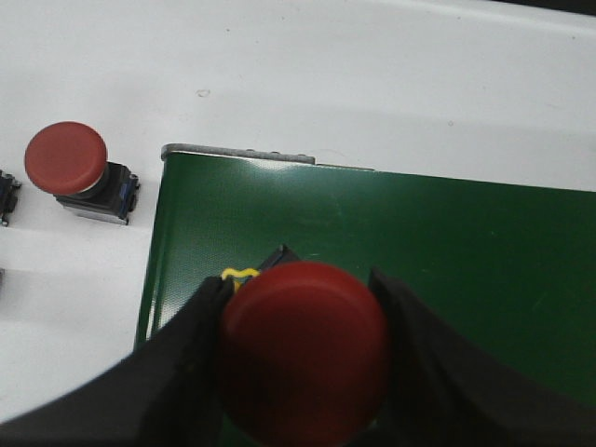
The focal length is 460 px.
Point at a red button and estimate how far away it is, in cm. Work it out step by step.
Pixel: (67, 154)
Edge pixels: (65, 122), (65, 195)
Apparent size = 195 - 122 = 73 px
Physical size: about 3.7 cm
Distance from the camera = focal length * physical size / apparent size = 460 * 3.7 / 73 = 23.3 cm
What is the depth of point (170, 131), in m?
0.315
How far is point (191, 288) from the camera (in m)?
0.221
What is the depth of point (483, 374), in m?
0.077
